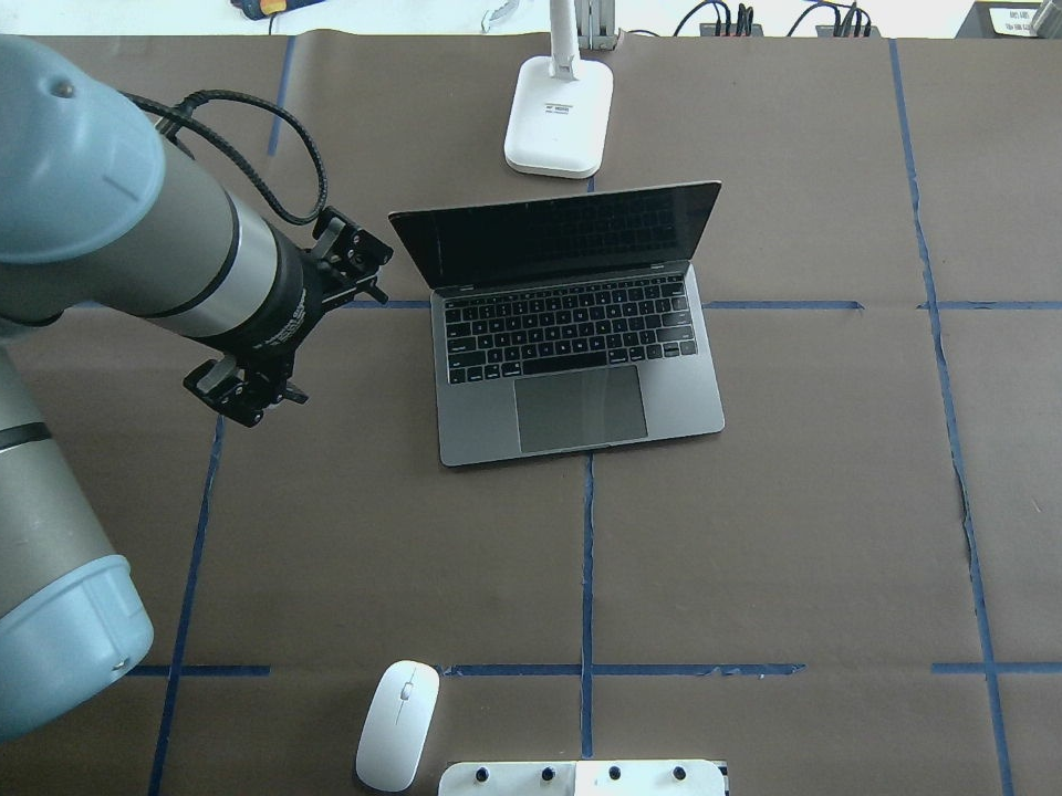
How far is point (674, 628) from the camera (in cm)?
76.8
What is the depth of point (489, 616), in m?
0.771
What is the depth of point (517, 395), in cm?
85.0
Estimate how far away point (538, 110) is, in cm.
96.6
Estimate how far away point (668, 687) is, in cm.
74.8
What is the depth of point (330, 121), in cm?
98.0
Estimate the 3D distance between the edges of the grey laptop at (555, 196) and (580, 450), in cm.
30.5
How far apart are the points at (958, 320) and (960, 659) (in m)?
0.377
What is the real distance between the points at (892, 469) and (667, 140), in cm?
48.8
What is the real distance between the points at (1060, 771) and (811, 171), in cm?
70.3
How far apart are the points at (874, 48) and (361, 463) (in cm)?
84.8
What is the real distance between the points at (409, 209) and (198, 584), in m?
0.471
